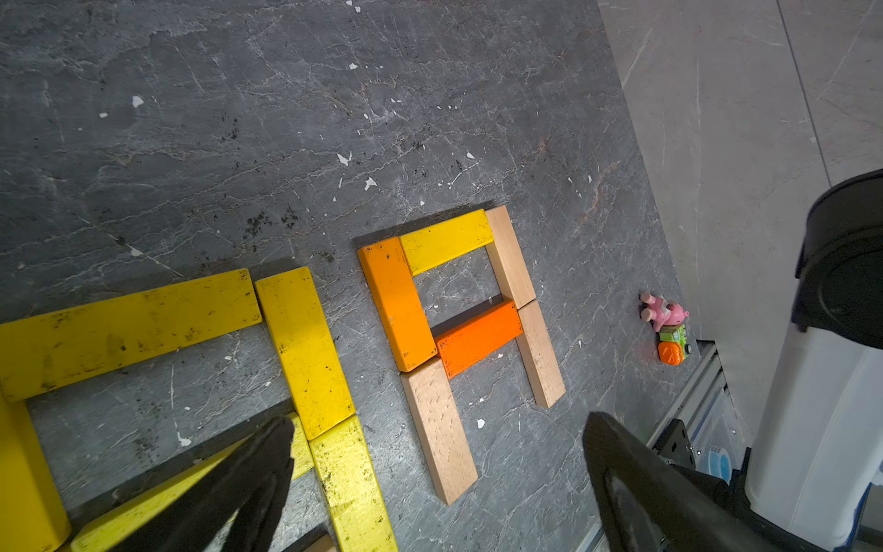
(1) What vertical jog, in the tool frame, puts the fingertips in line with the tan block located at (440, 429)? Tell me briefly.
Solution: Move 0.110 m down.
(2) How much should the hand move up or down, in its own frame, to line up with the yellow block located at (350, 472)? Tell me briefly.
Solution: The gripper should go 0.098 m down.
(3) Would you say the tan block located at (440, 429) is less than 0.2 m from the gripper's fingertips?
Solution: Yes
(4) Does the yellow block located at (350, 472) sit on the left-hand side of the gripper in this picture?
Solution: Yes
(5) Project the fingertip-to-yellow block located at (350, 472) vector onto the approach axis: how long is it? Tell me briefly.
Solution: Around 0.049 m forward.
